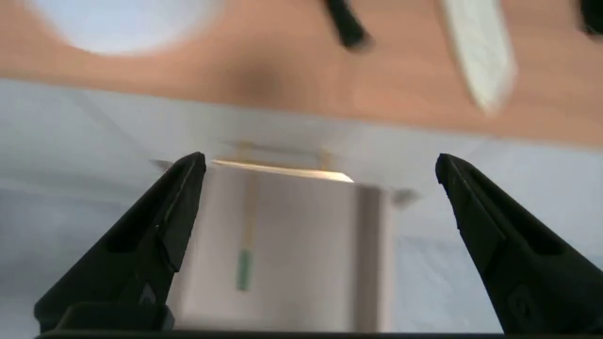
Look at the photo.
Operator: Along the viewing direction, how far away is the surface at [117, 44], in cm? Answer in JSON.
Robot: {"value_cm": 23.9}
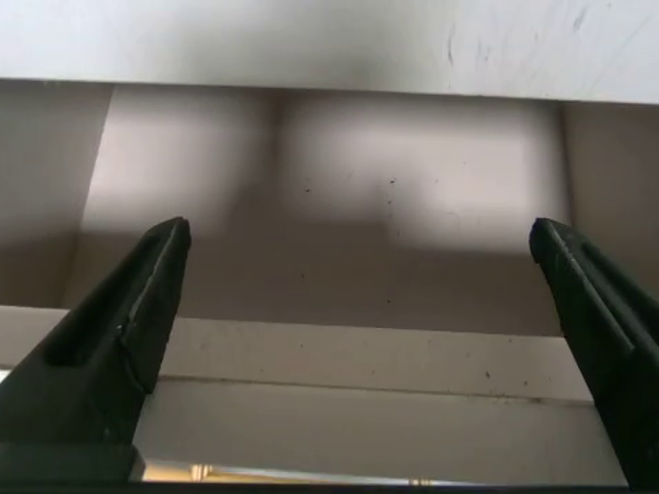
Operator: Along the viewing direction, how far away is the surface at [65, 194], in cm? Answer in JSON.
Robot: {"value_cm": 28.6}
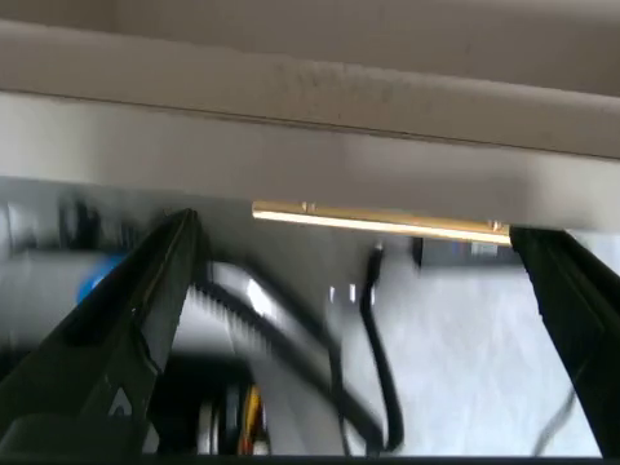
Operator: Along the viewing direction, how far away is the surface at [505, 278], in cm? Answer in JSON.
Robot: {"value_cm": 71.1}
